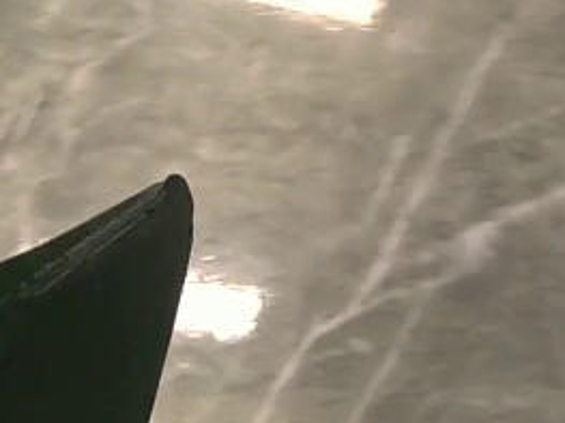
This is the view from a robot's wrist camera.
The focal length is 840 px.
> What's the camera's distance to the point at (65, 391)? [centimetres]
10.9 cm
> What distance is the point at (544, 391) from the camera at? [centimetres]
30.8 cm
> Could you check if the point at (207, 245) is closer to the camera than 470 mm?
Yes
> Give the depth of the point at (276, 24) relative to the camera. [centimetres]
29.5 cm
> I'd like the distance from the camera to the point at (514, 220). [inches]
11.8 in
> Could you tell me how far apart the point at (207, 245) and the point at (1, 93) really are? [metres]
0.089 m
